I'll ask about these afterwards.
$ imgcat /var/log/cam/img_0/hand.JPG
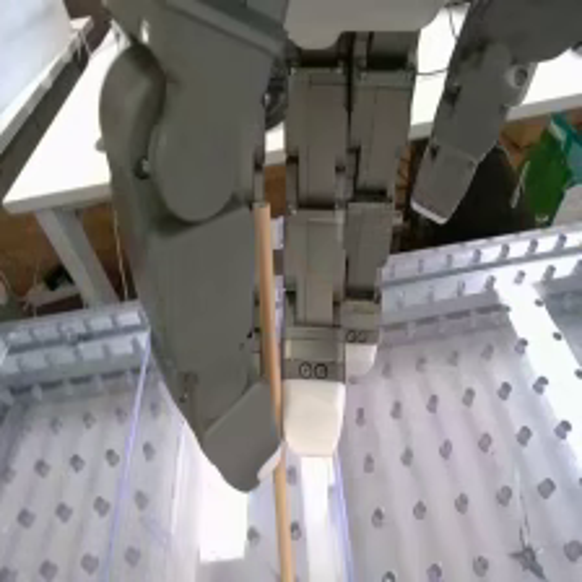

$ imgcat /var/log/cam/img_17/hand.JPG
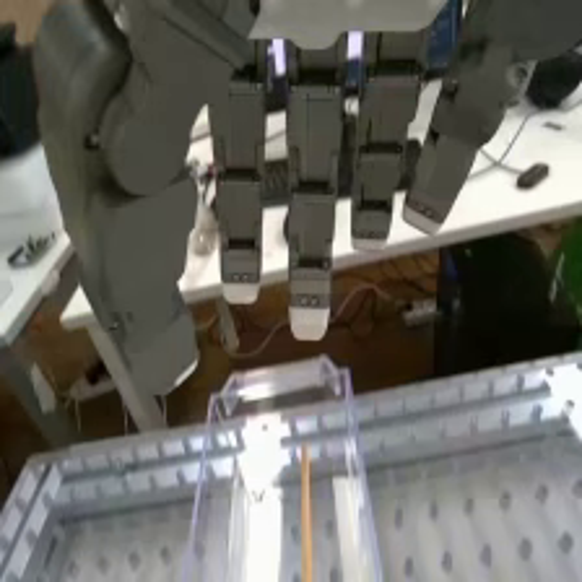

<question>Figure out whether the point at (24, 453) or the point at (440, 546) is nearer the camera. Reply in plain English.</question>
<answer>Between the point at (440, 546) and the point at (24, 453), the one more in the foreground is the point at (440, 546).</answer>
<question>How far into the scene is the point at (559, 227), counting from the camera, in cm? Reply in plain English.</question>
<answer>From the viewpoint of this photo, the point at (559, 227) is 171.6 cm away.</answer>
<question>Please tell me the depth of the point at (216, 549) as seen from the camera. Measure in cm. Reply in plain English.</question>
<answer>Measured from the camera, the point at (216, 549) is 28.1 cm away.</answer>
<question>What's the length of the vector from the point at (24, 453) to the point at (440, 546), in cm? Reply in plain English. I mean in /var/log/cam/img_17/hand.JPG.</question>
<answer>The point at (24, 453) and the point at (440, 546) sit about 176.3 cm from each other.</answer>
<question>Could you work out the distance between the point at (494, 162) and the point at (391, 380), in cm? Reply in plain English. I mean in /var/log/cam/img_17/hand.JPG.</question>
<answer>A string stretched from the point at (494, 162) to the point at (391, 380) would measure 78.4 cm.</answer>
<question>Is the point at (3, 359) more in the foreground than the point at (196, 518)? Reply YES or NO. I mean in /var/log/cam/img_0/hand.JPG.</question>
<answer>NO</answer>
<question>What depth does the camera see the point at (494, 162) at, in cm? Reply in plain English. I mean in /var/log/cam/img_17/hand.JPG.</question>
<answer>The point at (494, 162) has a depth from the camera of 68.3 cm.</answer>
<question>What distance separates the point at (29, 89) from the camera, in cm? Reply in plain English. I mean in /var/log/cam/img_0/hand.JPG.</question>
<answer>The point at (29, 89) sits 81.2 cm from the camera.</answer>
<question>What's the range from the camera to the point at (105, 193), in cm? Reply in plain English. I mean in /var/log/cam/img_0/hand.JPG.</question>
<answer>The point at (105, 193) appears at a camera distance of 56.5 cm.</answer>
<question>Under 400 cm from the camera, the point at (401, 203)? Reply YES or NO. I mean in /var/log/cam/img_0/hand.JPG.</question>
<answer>YES</answer>
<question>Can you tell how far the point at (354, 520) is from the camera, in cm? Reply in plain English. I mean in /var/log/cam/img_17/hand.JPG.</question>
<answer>In camera coordinates, the point at (354, 520) has a depth of 24.8 cm.</answer>
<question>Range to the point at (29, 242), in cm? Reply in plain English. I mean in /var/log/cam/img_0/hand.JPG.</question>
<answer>Measured from the camera, the point at (29, 242) is 171.9 cm away.</answer>
